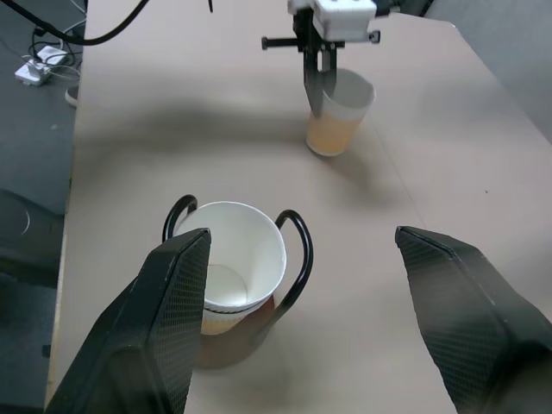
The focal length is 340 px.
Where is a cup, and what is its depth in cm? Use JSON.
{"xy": [334, 120], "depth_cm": 37.7}
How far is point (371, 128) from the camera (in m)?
0.492
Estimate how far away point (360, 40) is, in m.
0.302
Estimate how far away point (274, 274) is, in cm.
22.1
